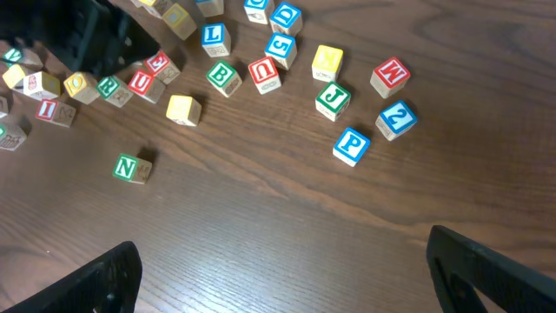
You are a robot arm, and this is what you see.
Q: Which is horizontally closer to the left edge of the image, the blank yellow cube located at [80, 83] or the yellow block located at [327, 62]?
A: the blank yellow cube
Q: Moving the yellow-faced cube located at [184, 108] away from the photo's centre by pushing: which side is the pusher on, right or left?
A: right
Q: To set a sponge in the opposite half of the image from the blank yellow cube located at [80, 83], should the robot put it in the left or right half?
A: right
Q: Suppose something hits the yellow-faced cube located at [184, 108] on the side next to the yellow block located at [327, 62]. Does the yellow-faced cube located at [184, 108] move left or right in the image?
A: left
